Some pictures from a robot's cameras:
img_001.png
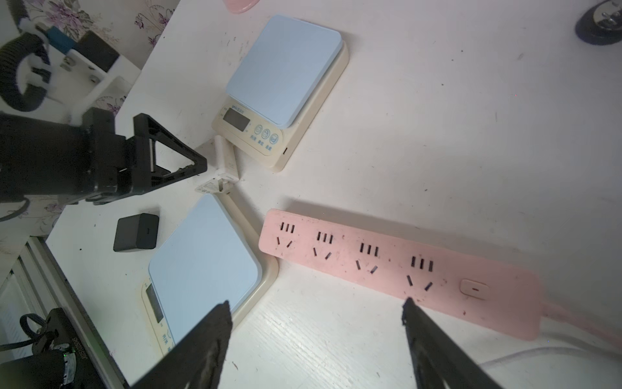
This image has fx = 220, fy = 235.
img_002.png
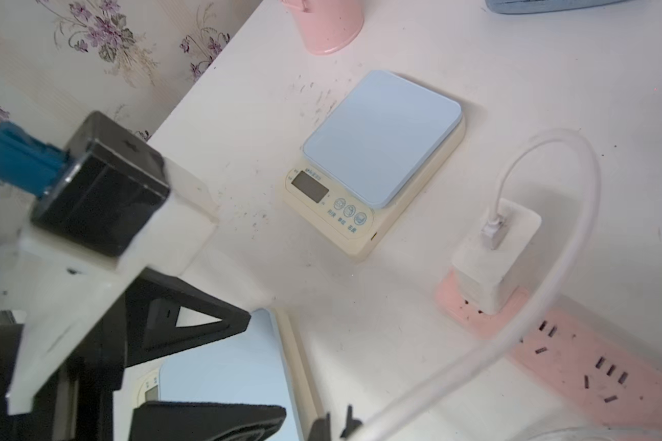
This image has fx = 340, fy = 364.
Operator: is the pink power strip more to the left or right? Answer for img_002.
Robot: right
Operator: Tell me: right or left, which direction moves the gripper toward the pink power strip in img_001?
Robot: right
